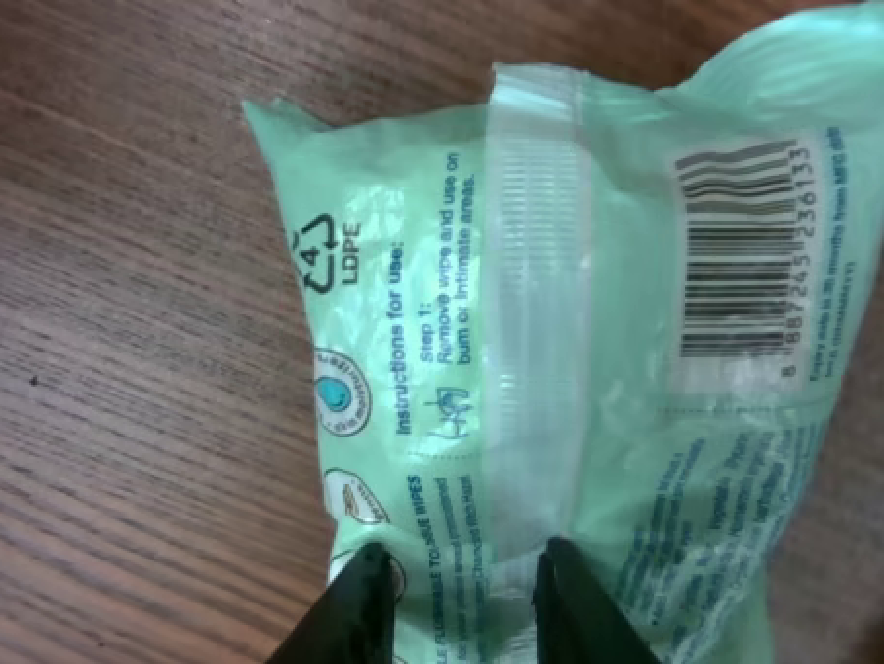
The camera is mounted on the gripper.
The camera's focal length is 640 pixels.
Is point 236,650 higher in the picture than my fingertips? no
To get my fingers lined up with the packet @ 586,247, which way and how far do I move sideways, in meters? 0.015 meters to the right
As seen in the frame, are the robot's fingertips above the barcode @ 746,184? no
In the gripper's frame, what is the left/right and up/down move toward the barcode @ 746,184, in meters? 0.034 meters to the right and 0.057 meters up
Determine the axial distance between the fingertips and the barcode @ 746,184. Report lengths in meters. around 0.006 meters
